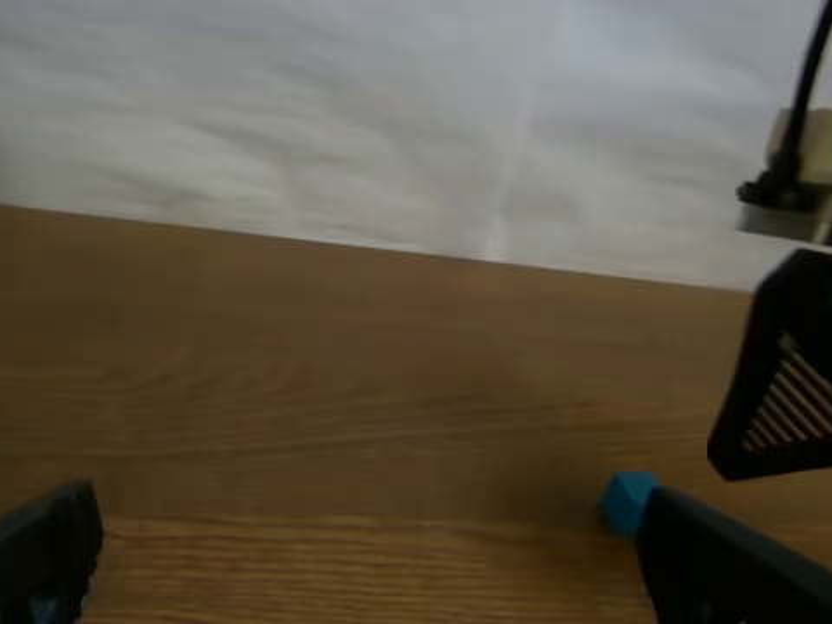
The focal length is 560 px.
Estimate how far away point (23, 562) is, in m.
0.080
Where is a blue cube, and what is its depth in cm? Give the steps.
Position in the image: (626, 503)
Endpoints: (612, 529), (638, 472)
Size in the image = sqrt((638 - 612)^2 + (529 - 472)^2) = 63 px
Actual size ≈ 3.9 cm
Distance from the camera = focal length * actual size / size in the image = 560 * 3.9 / 63 = 34.7 cm
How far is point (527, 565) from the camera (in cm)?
31.0
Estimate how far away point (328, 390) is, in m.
0.411
